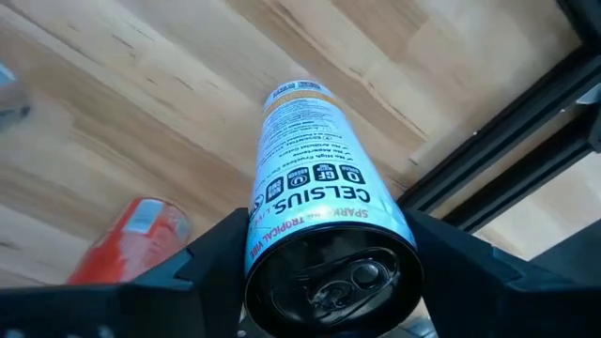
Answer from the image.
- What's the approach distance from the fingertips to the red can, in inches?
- 4.2 inches
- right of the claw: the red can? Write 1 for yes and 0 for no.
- 0
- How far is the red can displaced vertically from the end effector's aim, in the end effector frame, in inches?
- down by 3.0 inches
